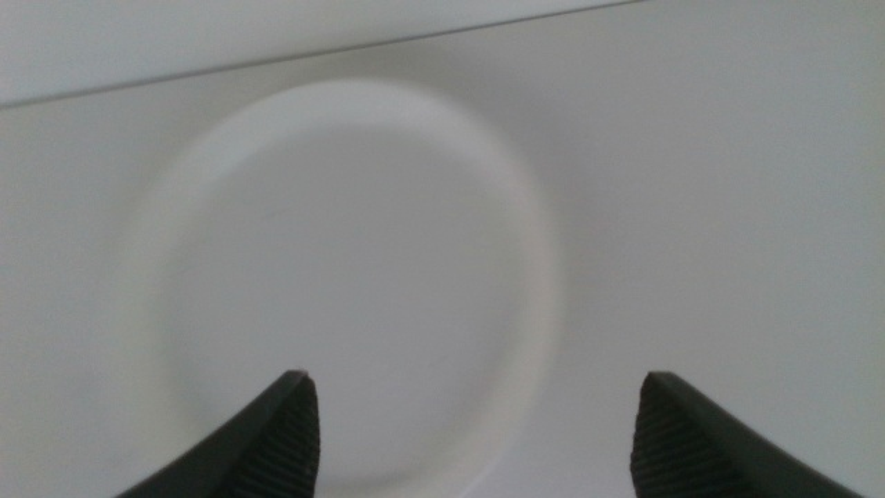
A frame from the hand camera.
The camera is 27 cm above the tabletop.
